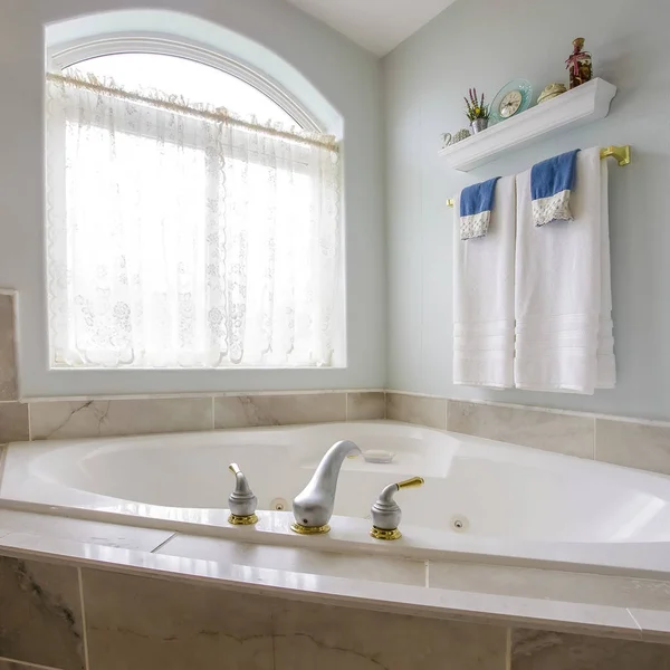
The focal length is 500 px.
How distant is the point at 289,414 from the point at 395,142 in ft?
4.52

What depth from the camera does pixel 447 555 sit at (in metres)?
0.80

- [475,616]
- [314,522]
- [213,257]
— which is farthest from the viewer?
[213,257]

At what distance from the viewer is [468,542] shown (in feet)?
2.76

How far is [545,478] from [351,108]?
185 centimetres

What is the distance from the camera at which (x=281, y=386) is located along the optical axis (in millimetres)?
2197

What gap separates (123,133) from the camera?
6.29 ft

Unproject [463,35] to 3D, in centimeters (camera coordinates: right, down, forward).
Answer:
(52, -122, 205)

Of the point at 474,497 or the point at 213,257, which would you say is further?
the point at 213,257

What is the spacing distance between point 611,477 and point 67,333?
1834mm

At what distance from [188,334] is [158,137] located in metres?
0.78

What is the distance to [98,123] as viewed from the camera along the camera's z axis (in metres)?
1.87

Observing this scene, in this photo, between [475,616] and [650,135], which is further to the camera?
[650,135]

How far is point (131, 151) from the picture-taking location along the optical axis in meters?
1.93

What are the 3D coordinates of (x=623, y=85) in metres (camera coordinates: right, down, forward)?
(0.85, -0.74, 1.49)

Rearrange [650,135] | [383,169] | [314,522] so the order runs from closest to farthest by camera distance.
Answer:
[314,522] < [650,135] < [383,169]

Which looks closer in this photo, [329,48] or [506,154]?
[506,154]

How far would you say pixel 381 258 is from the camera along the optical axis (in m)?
2.48

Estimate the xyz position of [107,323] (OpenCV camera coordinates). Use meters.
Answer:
(-0.84, -0.04, 1.87)

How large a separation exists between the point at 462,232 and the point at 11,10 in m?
1.72

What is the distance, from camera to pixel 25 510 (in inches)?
40.2

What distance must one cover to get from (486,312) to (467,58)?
1063 millimetres

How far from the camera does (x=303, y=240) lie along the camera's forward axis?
2.31 m
